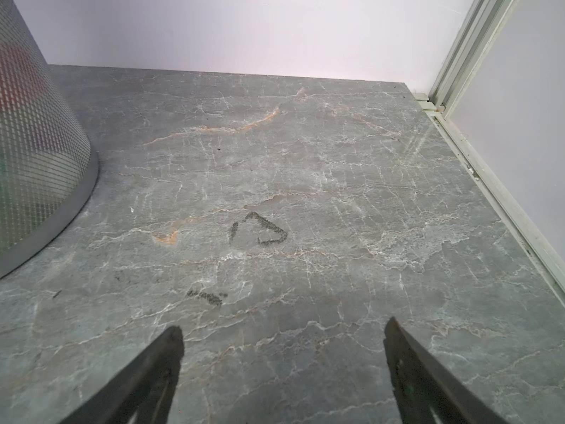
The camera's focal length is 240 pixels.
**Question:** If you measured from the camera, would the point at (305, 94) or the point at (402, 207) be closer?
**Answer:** point at (402, 207)

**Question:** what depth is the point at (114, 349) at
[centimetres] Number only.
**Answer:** 15.1

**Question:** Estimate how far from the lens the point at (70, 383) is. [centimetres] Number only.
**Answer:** 14.1

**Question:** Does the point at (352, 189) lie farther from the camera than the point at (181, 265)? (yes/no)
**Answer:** Yes.

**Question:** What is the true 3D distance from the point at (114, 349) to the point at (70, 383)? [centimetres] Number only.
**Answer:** 2.4

